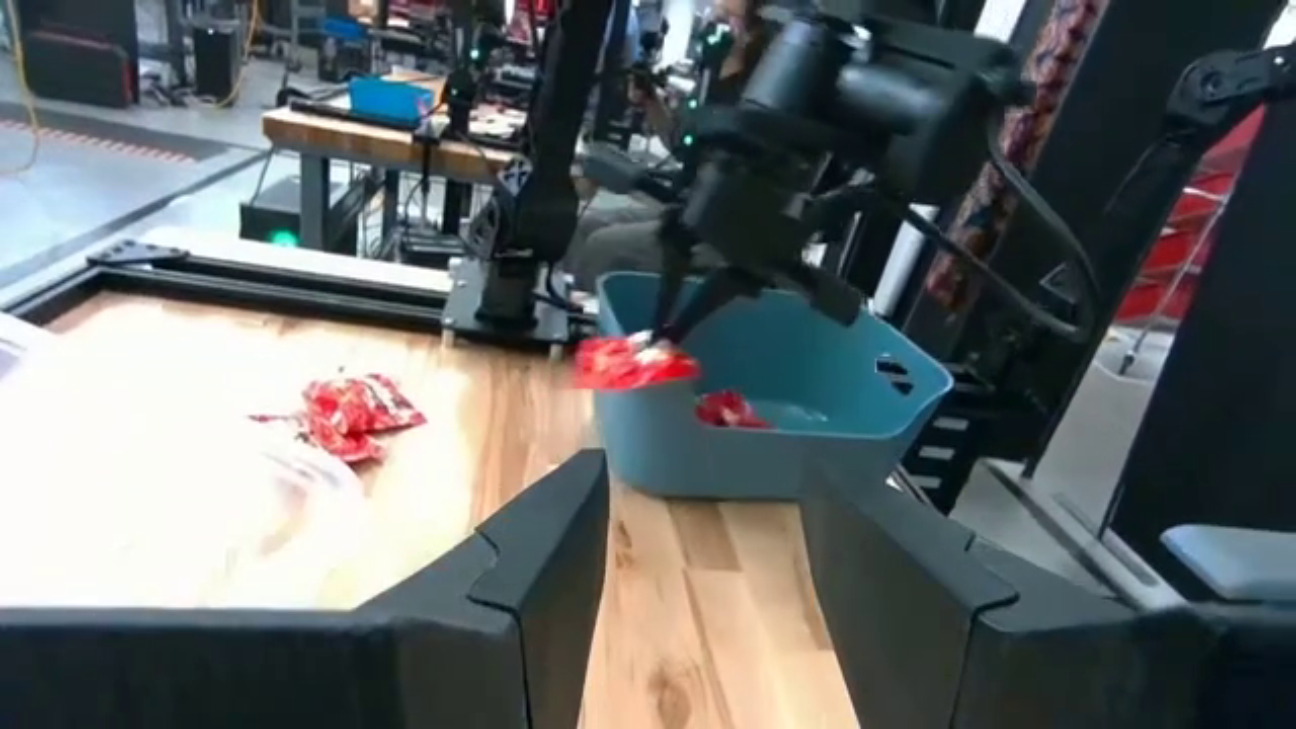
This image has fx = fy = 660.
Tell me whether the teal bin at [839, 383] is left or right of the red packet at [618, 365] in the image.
right

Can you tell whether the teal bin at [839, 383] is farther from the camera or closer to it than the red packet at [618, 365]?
farther

